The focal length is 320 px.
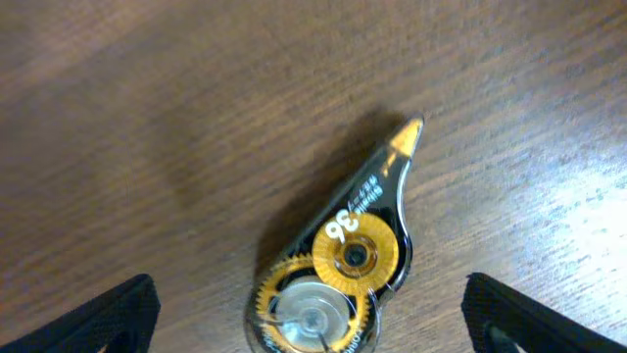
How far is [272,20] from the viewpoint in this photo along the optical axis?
10.9 centimetres

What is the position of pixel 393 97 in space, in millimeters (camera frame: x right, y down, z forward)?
(28, -28, 112)

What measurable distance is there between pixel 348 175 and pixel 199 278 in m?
0.070

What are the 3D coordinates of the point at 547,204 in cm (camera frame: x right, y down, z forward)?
(8.5, 1.0, 11.5)

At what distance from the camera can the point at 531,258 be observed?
0.118m

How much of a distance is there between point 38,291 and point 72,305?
0.57 inches

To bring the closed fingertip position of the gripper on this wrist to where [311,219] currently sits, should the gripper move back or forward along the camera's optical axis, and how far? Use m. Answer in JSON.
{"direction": "forward", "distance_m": 0.023}

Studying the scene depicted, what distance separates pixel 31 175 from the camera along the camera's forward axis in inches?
4.70

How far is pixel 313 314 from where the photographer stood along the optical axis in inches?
4.31

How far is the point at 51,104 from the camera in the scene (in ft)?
0.379

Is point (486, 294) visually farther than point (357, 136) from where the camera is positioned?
No

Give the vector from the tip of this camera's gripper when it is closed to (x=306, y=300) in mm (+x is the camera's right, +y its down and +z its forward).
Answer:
(-2, 8, 14)

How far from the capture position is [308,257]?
0.107m

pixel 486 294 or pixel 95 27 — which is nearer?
pixel 486 294

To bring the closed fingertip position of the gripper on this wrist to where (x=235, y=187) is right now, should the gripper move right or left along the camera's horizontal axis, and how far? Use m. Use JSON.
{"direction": "left", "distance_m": 0.028}

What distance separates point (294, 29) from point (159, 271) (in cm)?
10.3

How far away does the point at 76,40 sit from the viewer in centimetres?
11.2

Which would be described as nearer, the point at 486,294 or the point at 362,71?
the point at 486,294

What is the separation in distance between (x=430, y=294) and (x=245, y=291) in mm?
71

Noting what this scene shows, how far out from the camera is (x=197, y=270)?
123mm

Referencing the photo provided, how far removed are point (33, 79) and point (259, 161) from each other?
87 mm

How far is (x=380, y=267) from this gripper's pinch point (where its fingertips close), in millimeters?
26

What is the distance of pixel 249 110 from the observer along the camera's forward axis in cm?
11.4

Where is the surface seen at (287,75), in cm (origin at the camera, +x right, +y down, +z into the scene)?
(-0.9, -3.6, 11.2)
